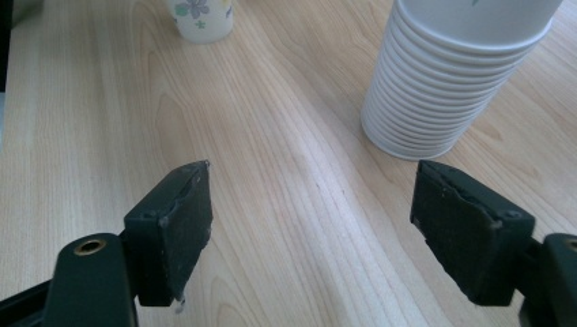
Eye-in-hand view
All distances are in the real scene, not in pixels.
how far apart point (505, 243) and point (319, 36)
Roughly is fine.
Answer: 26 cm
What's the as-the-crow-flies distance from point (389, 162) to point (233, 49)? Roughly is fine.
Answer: 17 cm
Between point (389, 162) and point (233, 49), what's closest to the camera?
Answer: Point (389, 162)
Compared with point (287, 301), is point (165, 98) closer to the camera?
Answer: No
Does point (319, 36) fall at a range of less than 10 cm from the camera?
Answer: No
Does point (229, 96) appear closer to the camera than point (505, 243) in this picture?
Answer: No
